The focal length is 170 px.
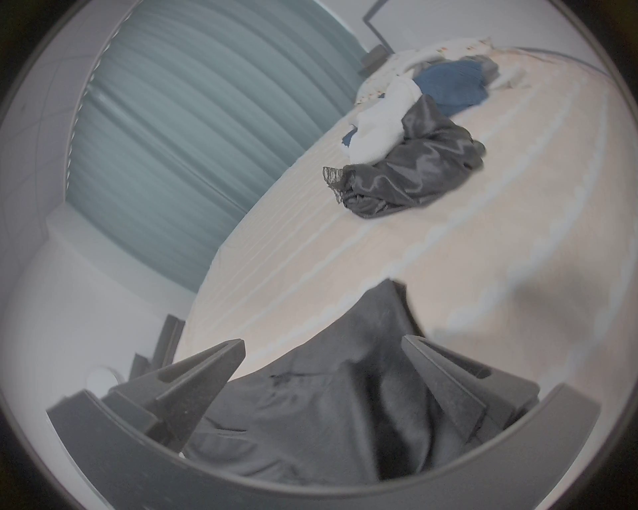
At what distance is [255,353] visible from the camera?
25.2 centimetres

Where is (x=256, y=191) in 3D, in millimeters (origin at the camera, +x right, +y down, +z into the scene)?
(-558, -573, 1449)

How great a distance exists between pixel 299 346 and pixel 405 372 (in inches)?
5.04

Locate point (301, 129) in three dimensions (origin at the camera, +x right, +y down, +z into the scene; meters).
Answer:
(-0.135, -0.990, 1.172)

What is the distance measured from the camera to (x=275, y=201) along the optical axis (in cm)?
76.2

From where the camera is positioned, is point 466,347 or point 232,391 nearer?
point 466,347

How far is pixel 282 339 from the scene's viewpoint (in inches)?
8.83

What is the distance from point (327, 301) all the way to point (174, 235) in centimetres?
210.3

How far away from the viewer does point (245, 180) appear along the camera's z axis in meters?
1.358

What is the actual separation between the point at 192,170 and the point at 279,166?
2.554 feet

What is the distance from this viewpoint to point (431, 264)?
140mm

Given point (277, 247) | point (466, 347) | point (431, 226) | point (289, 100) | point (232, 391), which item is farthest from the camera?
point (289, 100)

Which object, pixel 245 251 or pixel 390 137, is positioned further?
pixel 245 251

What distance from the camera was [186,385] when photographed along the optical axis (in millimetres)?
43

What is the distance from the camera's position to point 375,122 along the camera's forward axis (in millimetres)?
199

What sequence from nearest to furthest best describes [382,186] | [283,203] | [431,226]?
1. [431,226]
2. [382,186]
3. [283,203]

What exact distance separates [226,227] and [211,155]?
717mm

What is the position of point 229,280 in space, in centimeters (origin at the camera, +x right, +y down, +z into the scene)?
(-34.0, 9.6, 60.6)

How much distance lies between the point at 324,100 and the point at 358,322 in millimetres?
1536

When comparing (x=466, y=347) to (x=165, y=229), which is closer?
(x=466, y=347)

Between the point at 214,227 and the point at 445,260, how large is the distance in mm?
1901

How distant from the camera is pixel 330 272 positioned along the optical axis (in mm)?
230

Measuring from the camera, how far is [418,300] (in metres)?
0.133
